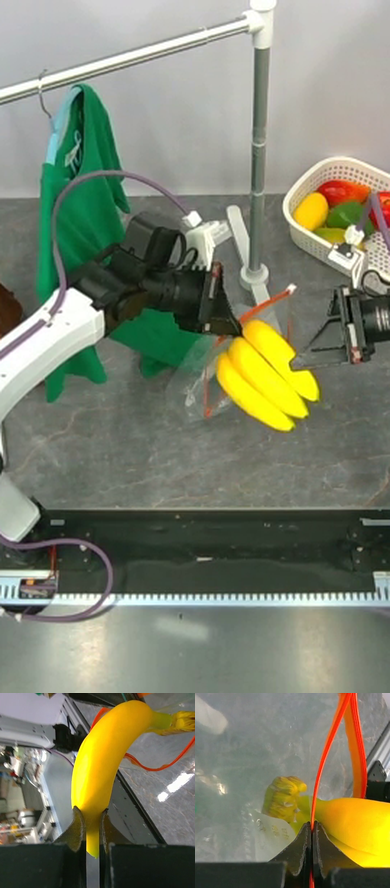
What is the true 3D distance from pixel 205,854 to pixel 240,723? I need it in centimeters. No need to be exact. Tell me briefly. ~21 centimetres
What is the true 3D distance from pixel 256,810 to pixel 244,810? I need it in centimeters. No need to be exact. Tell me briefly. ~2 centimetres
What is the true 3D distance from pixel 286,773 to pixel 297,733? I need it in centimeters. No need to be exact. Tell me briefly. ~8 centimetres
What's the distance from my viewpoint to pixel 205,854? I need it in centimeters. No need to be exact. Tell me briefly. 31 centimetres.
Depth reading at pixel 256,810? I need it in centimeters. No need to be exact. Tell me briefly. Depth: 36 centimetres.
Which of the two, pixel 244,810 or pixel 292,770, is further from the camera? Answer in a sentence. Pixel 292,770 sits farther back.
